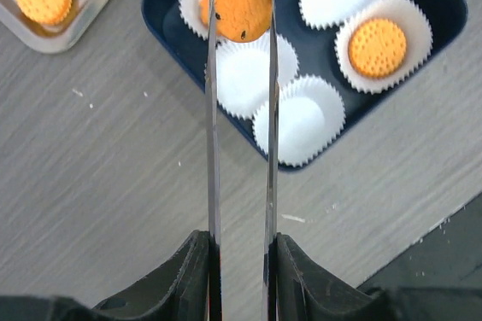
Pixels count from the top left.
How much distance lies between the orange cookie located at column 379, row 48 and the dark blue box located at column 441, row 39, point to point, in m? About 0.047 meters.
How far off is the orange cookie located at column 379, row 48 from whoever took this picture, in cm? About 28.7 centimeters.
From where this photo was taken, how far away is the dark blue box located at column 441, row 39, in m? About 0.262 meters.
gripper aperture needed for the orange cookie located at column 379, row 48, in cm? About 4.9 centimeters.
